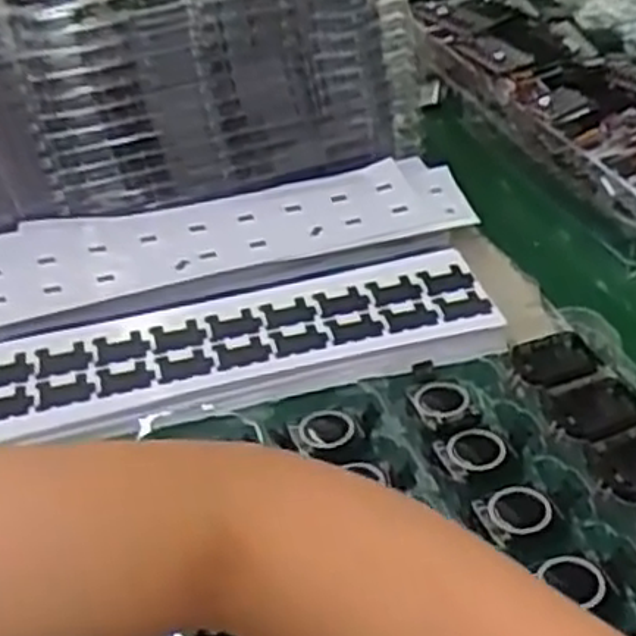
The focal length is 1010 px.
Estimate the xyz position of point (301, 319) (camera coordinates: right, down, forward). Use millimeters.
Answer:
(-9, 1, 600)

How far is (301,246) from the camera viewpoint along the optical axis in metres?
0.66

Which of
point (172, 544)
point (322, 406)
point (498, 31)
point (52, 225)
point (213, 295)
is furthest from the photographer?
point (498, 31)

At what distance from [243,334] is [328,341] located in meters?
0.05

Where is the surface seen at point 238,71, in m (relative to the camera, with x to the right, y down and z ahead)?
(-0.053, -0.167, 0.694)

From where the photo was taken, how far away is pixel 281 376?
0.56 m

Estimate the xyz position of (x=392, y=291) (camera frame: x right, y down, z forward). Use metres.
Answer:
(0.046, -0.016, 0.618)

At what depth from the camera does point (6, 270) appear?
65.7 cm

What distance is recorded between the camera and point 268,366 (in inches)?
22.20

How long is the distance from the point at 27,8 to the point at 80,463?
17.40 inches

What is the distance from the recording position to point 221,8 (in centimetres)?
67.2

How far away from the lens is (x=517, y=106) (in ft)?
2.63

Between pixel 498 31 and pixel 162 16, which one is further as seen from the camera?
pixel 498 31

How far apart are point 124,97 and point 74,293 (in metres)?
0.13

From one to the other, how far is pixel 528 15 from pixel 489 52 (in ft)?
0.16

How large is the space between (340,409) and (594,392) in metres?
0.13

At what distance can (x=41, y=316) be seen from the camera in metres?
0.62

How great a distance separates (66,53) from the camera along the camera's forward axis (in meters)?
0.66

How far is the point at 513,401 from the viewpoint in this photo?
1.659 feet

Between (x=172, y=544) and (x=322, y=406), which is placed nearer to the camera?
(x=172, y=544)

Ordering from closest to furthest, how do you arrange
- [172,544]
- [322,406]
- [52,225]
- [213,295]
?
[172,544] < [322,406] < [213,295] < [52,225]

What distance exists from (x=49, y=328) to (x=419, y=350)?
0.727 feet

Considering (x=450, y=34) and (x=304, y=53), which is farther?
(x=450, y=34)
